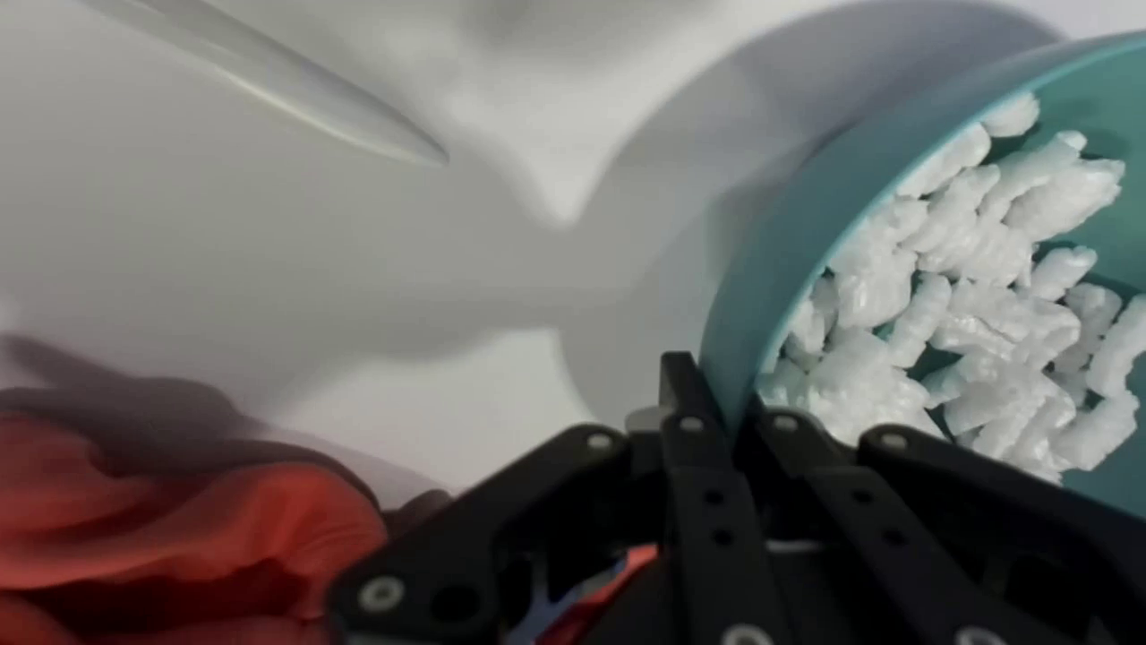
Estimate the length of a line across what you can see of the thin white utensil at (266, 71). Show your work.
True size ≈ 1.5 cm
Edges: (254, 95), (282, 44)
Apparent size = √((282 - 254)² + (95 - 44)²) = 58 px
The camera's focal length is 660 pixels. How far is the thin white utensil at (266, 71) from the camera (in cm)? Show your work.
Depth = focal length · true size / apparent size = 660 · 1.5 / 58 = 17.1 cm
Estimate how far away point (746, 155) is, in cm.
19.1
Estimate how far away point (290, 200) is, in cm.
18.7
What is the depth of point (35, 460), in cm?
18.9
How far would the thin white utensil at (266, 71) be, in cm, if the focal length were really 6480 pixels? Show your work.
Depth = focal length · true size / apparent size = 6480 · 1.5 / 58 = 167.6 cm
